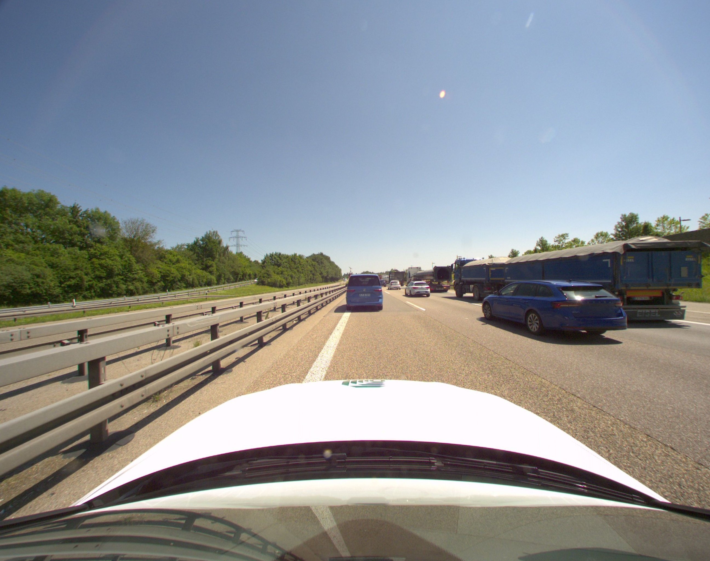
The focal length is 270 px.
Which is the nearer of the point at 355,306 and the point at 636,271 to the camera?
the point at 636,271

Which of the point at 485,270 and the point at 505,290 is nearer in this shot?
the point at 505,290

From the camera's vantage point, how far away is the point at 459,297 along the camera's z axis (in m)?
22.4

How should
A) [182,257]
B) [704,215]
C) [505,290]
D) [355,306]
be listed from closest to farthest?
[505,290] → [355,306] → [704,215] → [182,257]

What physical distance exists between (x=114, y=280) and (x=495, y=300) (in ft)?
172

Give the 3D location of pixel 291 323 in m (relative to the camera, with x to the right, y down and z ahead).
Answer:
(-2.51, 1.61, 9.78)

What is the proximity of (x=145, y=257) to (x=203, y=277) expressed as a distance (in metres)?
20.4

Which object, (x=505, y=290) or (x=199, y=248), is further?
(x=199, y=248)

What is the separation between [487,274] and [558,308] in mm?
11395

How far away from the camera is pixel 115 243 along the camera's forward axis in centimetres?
4348

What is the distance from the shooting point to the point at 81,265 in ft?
117

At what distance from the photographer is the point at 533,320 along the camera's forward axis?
715 cm

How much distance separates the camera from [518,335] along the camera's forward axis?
22.7 ft

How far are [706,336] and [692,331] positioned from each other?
779 millimetres

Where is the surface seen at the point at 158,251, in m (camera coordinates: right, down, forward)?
(-39.58, -5.34, 52.18)

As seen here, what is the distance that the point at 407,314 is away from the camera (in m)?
11.9

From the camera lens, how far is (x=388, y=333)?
758 centimetres

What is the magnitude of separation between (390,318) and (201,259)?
83.2 metres

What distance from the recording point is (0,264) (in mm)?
28409

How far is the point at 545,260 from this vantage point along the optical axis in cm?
1164

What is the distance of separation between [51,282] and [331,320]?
41.8 m

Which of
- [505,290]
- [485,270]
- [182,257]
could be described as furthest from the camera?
[182,257]

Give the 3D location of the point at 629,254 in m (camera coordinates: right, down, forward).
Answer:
(8.43, -0.75, 8.31)
